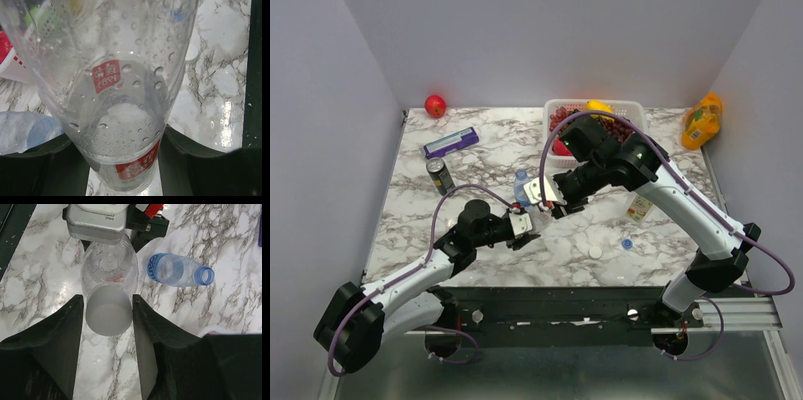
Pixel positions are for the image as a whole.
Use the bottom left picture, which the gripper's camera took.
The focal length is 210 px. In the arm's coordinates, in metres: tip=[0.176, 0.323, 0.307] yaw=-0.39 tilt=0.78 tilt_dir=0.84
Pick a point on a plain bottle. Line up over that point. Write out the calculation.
Plain bottle: at (109, 266)
Where the gripper would land: (107, 299)
Error right in the picture: about 0.016 m
Error up in the picture: about 0.017 m
Picture right, in the arm's axes = (cos(yaw), sin(yaw)) = (cos(-0.39), sin(-0.39)) = (0.925, -0.380)
Picture up, in the arm's axes = (-sin(yaw), cos(yaw)) = (0.380, 0.925)
Move = error right * picture right + error up * picture up = 0.016 * (0.925, -0.380) + 0.017 * (0.380, 0.925) = (0.021, 0.010) m
New position = tip + move = (0.176, 0.323) + (0.021, 0.010) = (0.197, 0.333) m
Distance to move = sqrt(0.021^2 + 0.010^2) = 0.023 m
Already lined up (within 0.02 m)? 0.023 >= 0.02, so no
